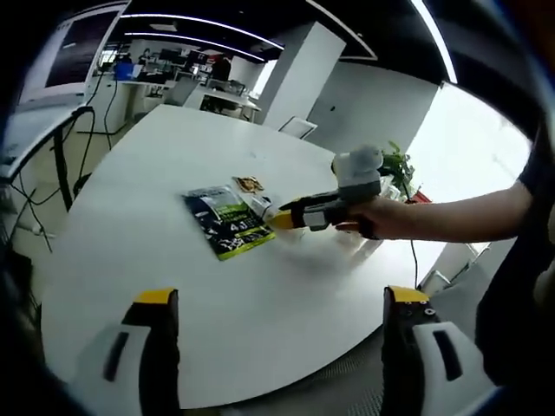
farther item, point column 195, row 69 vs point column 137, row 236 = point column 195, row 69
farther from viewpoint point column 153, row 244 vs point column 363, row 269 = point column 363, row 269
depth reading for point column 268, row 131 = 41.3 inches
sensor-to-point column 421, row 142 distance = 76.4 inches
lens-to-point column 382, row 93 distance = 92.2 inches
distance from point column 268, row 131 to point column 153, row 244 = 39.3 inches
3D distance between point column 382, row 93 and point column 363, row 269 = 130.2 inches
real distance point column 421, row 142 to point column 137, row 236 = 118.0 inches
